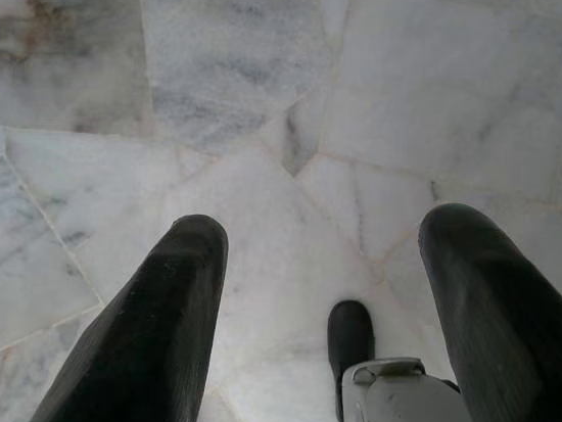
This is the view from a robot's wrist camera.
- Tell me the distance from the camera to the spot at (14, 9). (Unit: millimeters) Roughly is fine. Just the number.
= 748
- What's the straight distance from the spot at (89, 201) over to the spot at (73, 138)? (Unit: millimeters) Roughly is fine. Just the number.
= 113
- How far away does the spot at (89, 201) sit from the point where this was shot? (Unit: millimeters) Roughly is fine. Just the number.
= 692
